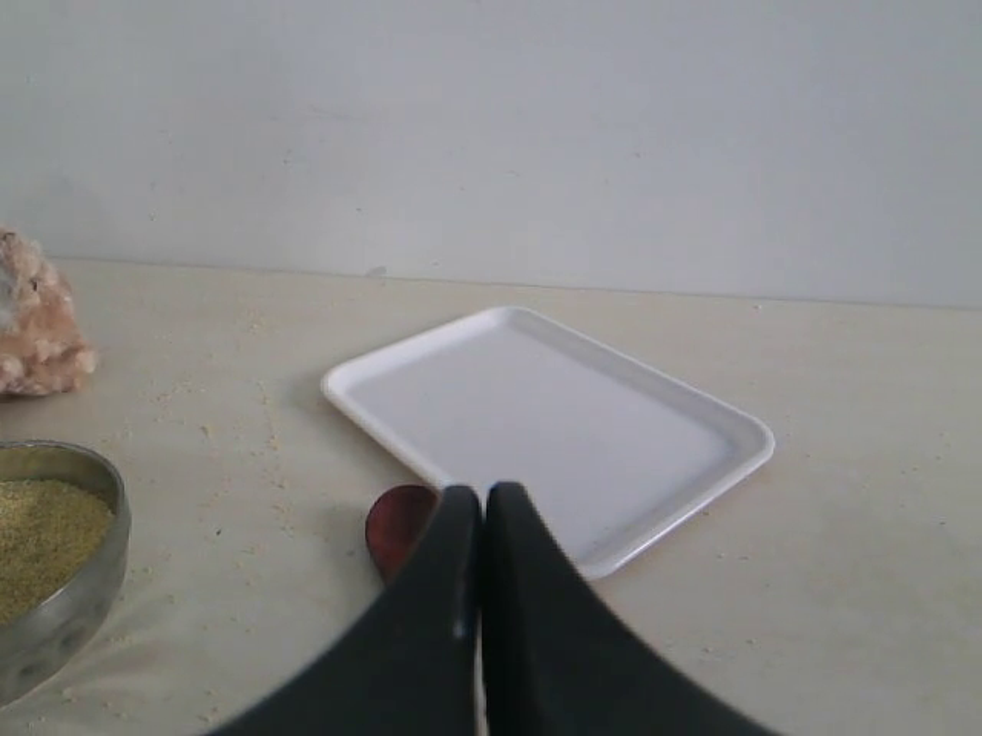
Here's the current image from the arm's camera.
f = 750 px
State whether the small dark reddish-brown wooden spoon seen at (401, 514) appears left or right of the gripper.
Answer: left
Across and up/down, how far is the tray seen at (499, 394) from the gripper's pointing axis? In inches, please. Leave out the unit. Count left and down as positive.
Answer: (-0.5, 5.9)
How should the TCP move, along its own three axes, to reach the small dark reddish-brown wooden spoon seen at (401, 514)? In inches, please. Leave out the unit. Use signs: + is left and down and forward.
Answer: (1.6, 6.0, 9.3)
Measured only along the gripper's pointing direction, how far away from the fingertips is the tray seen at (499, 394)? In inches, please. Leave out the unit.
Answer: 15.0
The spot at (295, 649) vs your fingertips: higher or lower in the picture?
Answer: lower
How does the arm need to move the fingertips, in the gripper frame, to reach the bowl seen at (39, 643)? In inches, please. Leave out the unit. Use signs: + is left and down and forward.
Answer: (6.8, 5.7, 5.4)
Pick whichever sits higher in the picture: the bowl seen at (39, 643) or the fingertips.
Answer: the fingertips
